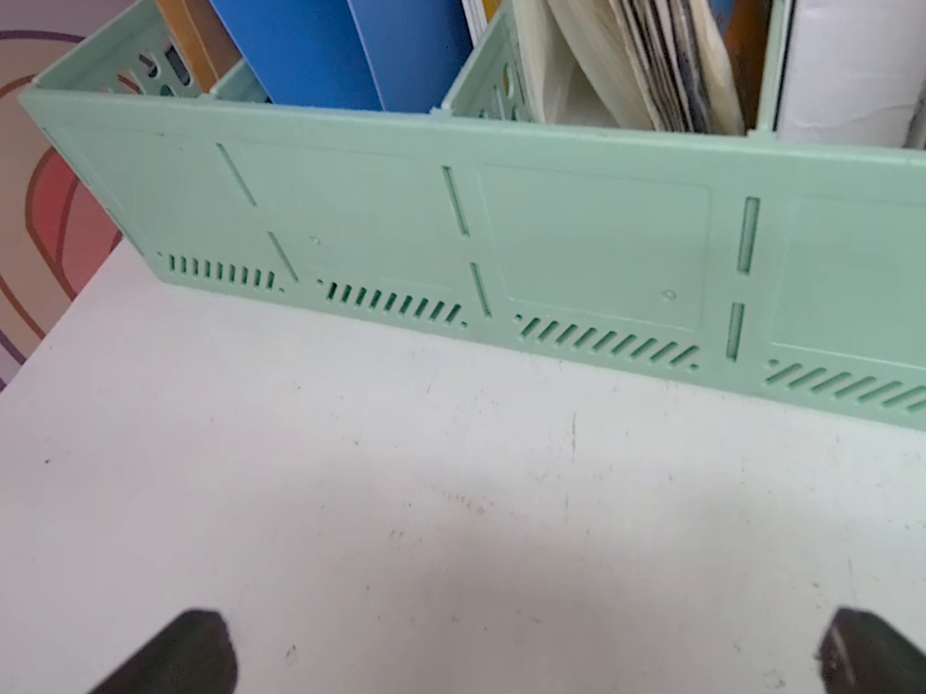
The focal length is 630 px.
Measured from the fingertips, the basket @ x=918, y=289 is 4.8 in away.
